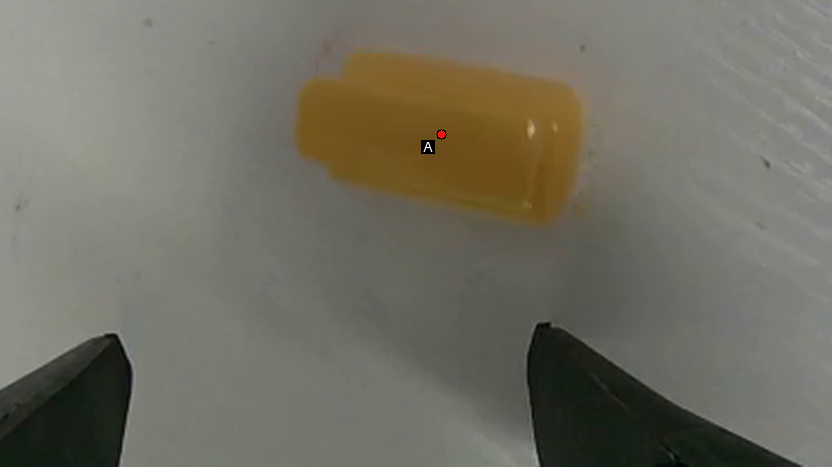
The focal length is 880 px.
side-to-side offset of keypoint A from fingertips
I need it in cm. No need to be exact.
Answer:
2cm to the right
